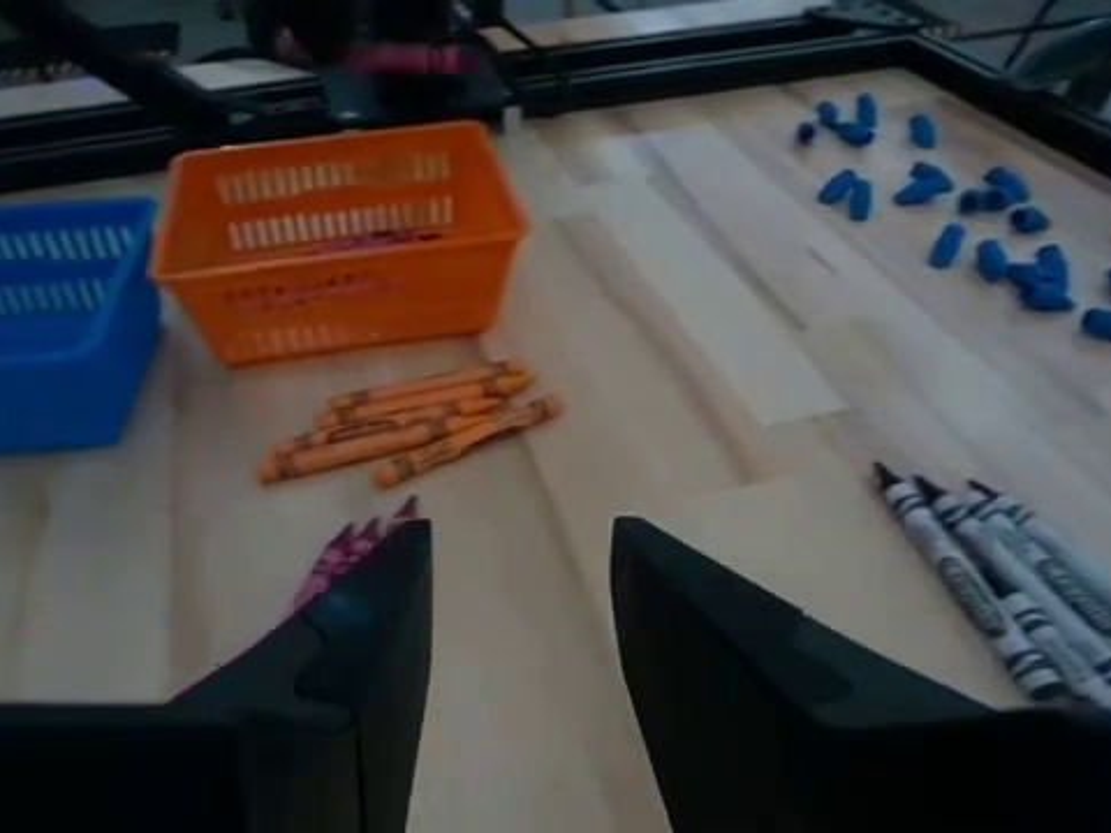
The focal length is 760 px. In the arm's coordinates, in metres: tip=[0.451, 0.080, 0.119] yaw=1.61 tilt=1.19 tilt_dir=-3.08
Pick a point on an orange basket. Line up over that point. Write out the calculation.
Orange basket: pixel (281, 269)
Going straight down, the gripper lands: below the image
Offset right in the image ≈ -0.082 m
Offset up in the image ≈ 0.191 m
Image right, in the arm's axes = (cos(yaw), sin(yaw)) = (cos(1.61), sin(1.61)) = (-0.039, 0.999)
Image up, in the arm's axes = (-sin(yaw), cos(yaw)) = (-0.999, -0.039)
Move = offset right × image right + offset up × image up = -0.082 × (-0.039, 0.999) + 0.191 × (-0.999, -0.039) = (-0.188, -0.089) m
Goal = tip + move = (0.451, 0.080) + (-0.188, -0.089) = (0.263, -0.009) m
Length of the move = √((-0.188)² + (-0.089)²) = 0.208 m
Lined up to begin with (within 0.02 m)? 0.208 ≥ 0.02, so no
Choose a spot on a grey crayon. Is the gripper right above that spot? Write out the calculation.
Grey crayon: pixel (947, 507)
Going straight down, the gripper lands: below the image
Offset right in the image ≈ 0.158 m
Offset up in the image ≈ 0.106 m
Image right, in the arm's axes = (cos(yaw), sin(yaw)) = (cos(1.61), sin(1.61)) = (-0.039, 0.999)
Image up, in the arm's axes = (-sin(yaw), cos(yaw)) = (-0.999, -0.039)
Move = offset right × image right + offset up × image up = 0.158 × (-0.039, 0.999) + 0.106 × (-0.999, -0.039) = (-0.112, 0.154) m
Goal = tip + move = (0.451, 0.080) + (-0.112, 0.154) = (0.339, 0.234) m
Length of the move = √((-0.112)² + 0.154²) = 0.190 m
Lined up (within 0.02 m)? 0.190 ≥ 0.02, so no
